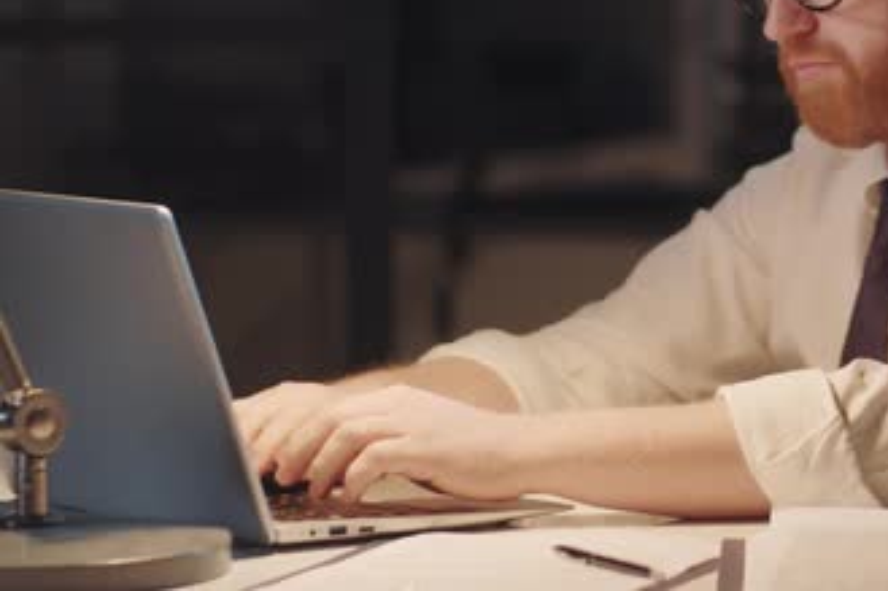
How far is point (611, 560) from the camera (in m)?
2.234
